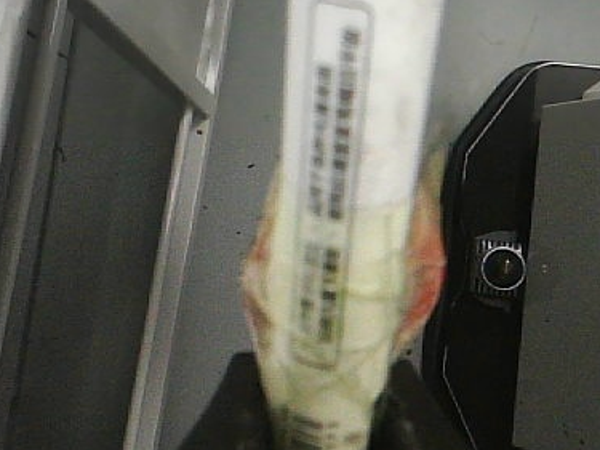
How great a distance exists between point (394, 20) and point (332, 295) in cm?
3.1

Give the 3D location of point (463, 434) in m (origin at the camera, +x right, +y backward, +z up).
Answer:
(0.191, -0.932, -0.245)

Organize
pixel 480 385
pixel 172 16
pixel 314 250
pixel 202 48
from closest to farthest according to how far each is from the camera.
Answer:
pixel 314 250 < pixel 172 16 < pixel 202 48 < pixel 480 385

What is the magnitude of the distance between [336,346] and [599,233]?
682mm

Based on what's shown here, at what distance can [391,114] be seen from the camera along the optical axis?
7.8 cm

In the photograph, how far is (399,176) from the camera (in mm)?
83

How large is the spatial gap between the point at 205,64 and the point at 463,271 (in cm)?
43.4

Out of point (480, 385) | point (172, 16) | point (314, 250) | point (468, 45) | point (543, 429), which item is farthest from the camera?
point (468, 45)

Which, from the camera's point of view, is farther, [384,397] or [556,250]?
[556,250]

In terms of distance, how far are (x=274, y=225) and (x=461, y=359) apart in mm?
879

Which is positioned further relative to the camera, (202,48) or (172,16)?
(202,48)

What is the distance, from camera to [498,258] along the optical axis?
87.0 cm

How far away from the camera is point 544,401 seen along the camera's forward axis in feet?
2.58

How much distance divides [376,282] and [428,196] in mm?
14

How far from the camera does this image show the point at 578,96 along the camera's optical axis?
3.065ft

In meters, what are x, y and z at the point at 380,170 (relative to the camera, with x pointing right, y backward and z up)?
(0.008, -0.081, 0.006)

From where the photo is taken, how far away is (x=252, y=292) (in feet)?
0.32

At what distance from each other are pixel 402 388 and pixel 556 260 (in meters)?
0.74

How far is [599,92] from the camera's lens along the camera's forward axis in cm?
86.1

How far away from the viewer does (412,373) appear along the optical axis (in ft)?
0.35

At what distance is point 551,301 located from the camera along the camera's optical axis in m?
0.79

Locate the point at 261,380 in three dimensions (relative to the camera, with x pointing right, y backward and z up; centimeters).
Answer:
(-0.5, -10.3, -2.0)

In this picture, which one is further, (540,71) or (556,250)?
(540,71)
